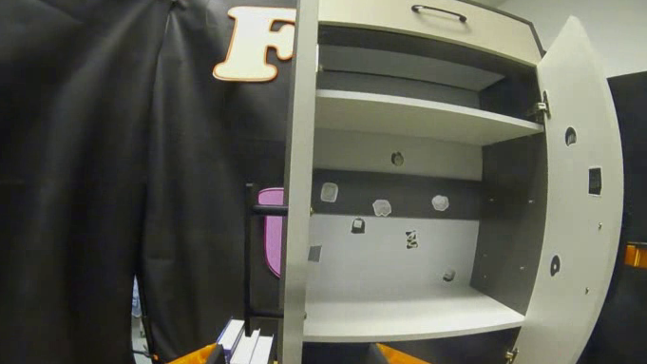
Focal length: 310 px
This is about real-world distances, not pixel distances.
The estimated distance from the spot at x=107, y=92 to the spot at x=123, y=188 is 0.257 meters.
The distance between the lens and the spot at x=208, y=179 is 0.748 meters.
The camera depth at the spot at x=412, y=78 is 0.746 meters.
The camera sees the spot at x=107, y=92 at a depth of 0.524 meters.
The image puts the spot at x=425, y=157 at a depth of 0.740 meters.
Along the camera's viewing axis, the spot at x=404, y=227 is 0.726 meters out.
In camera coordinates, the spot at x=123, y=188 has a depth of 0.588 meters.
